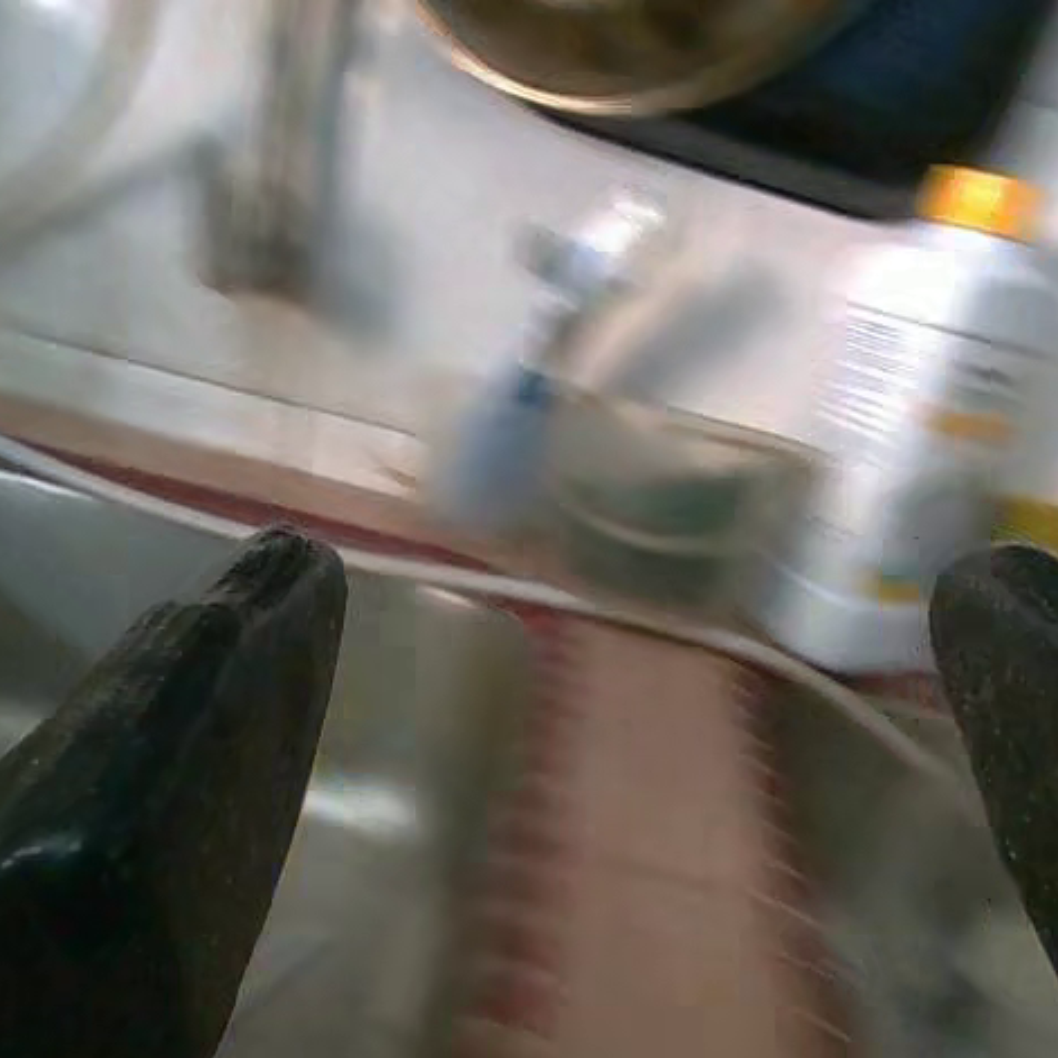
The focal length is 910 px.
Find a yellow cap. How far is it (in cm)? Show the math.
Pixel: (976, 201)
Edges: (975, 228), (987, 173)
Span in pixels = √((987 - 975)² + (228 - 173)²) = 56 px
True span ≈ 2.4 cm
Distance from the camera = focal length · true span / span in pixels = 910 · 2.4 / 56 = 39.0 cm
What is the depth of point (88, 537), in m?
0.436
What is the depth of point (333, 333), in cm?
48.8
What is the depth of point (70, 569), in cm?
44.1
